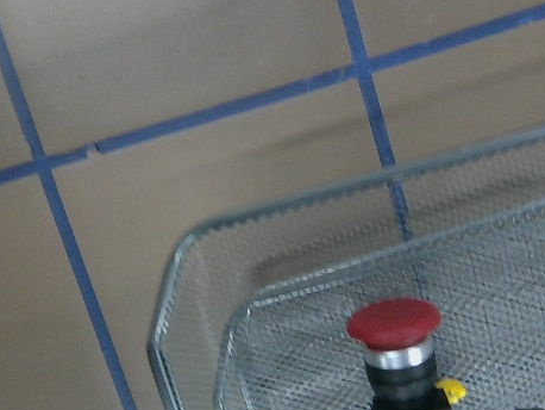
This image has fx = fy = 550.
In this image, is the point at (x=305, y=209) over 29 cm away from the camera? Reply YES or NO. YES.
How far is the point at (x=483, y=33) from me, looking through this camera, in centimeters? 36.6 cm.
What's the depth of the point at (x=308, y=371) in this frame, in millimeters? 384 mm.
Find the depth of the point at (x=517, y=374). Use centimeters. 37.0 cm.
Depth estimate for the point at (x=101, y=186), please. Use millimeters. 404 mm.
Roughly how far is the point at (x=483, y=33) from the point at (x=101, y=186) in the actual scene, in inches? 11.3 in.
